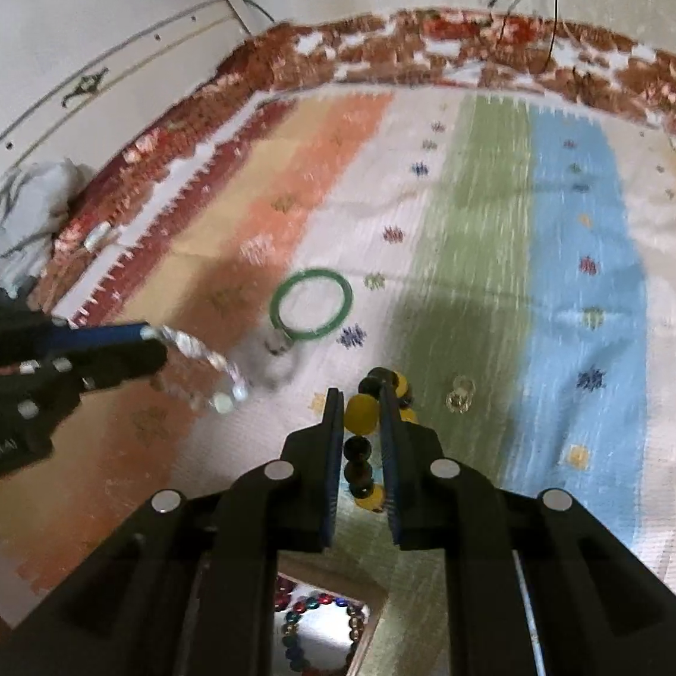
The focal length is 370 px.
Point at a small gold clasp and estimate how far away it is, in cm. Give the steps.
Pixel: (459, 392)
Opposite edges: (453, 412), (469, 378)
Apparent size = sqrt((469 - 453)^2 + (412 - 378)^2) = 38 px
Actual size ≈ 2.7 cm
Distance = focal length * actual size / apparent size = 370 * 2.7 / 38 = 26.3 cm
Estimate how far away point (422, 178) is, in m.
0.394
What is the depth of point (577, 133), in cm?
41.6
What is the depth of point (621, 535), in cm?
15.9
